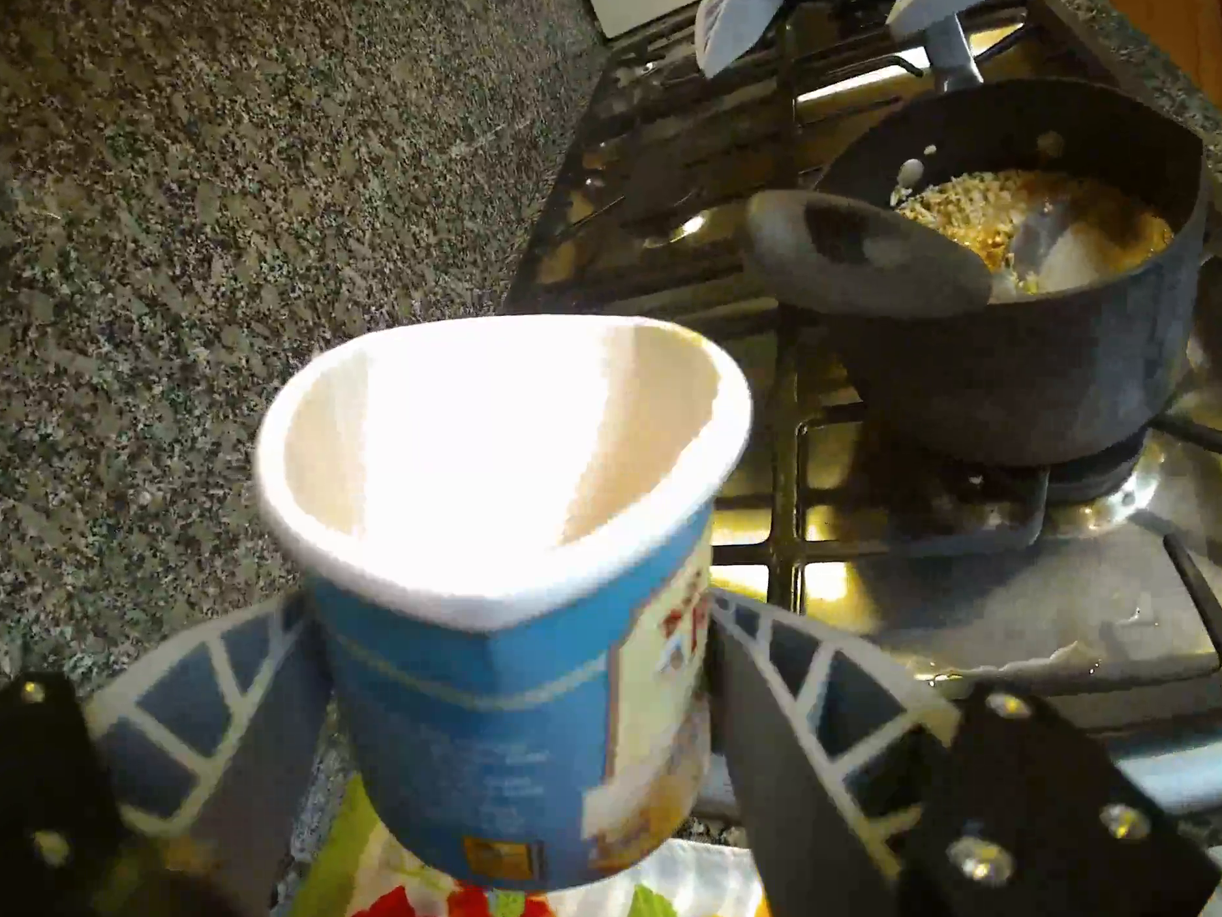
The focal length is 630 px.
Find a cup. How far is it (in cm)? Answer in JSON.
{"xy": [487, 489], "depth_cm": 14.7}
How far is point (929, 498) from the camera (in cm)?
26.0
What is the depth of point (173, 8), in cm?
37.7
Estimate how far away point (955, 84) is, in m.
0.278
